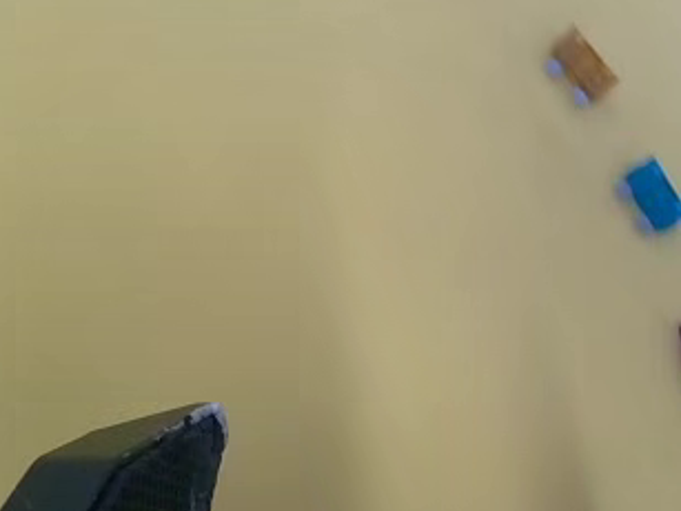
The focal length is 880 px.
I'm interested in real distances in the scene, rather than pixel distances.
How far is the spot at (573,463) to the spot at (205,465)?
8.8 cm
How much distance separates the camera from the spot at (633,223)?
20.8 cm
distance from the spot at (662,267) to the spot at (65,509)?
17.0 cm
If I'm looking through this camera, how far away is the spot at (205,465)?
9.3 cm
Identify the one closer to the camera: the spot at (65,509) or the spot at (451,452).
the spot at (65,509)
